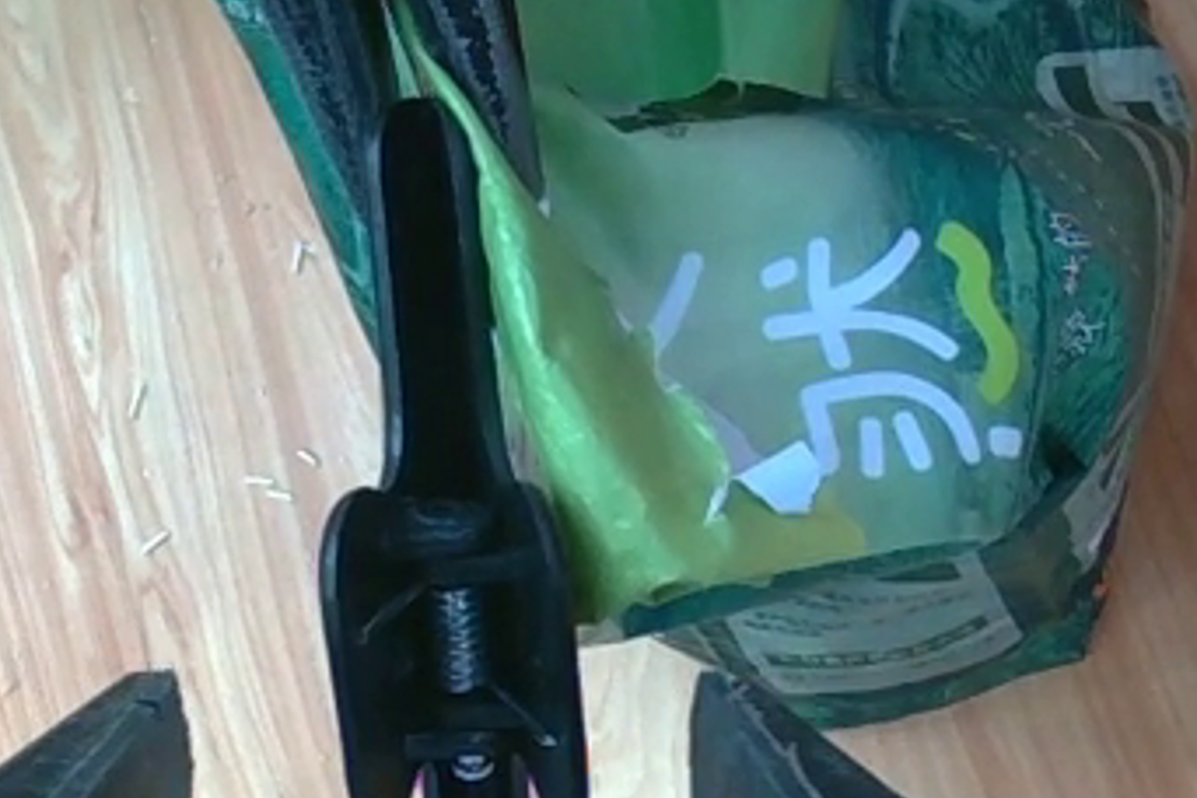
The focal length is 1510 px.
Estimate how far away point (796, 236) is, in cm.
17.7
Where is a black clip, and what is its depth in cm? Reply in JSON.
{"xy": [456, 687], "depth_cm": 14.3}
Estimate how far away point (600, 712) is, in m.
0.34
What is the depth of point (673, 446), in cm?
14.1
